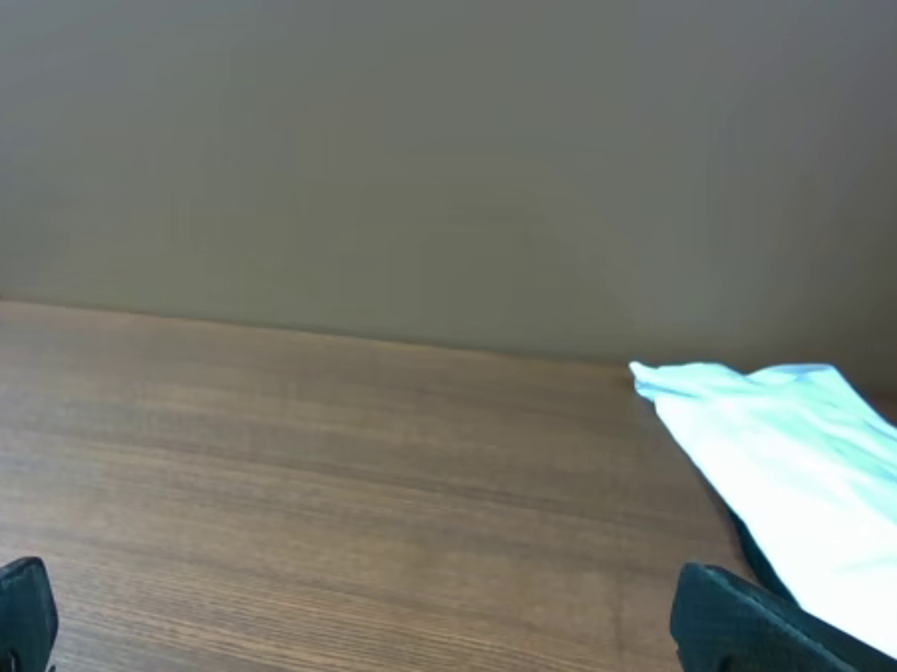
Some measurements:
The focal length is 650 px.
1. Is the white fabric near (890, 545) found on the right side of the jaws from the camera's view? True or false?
True
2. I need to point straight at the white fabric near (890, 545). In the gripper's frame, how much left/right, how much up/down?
Right by 11.3 inches, then down by 6.9 inches
